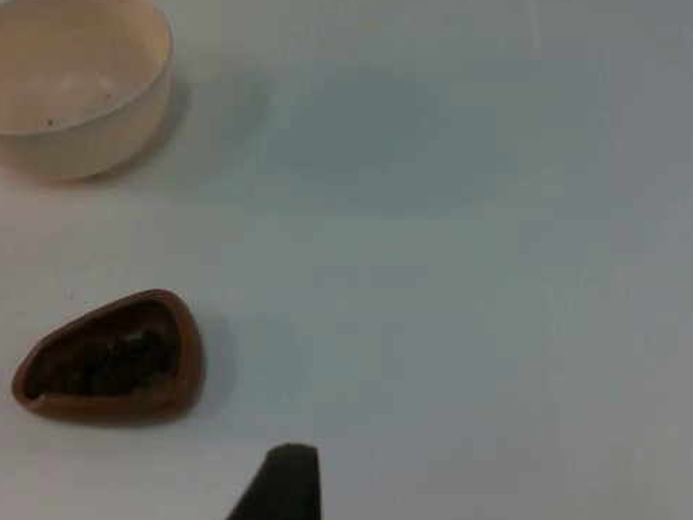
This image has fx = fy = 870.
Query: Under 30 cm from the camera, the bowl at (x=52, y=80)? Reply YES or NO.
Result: NO
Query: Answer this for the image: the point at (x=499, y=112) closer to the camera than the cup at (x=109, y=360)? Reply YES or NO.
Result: NO
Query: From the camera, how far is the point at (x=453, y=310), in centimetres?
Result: The depth is 47.7 cm.
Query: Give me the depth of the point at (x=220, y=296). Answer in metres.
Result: The point at (x=220, y=296) sits about 0.495 m away.
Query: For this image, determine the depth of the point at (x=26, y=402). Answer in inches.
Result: Roughly 17.4 in from the viewpoint.
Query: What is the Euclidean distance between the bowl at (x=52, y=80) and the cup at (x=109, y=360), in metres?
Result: Close to 0.236 m.
